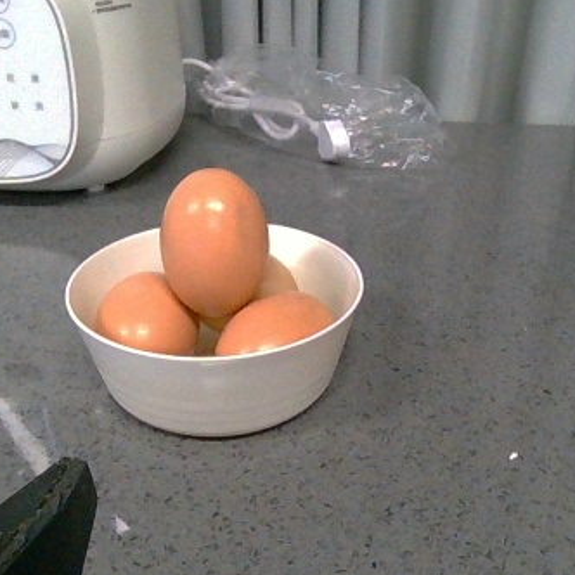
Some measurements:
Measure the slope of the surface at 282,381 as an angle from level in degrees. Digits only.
74
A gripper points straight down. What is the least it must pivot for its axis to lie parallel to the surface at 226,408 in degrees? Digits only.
15
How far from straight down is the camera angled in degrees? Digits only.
62
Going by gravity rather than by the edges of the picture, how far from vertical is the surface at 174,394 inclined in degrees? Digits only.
15
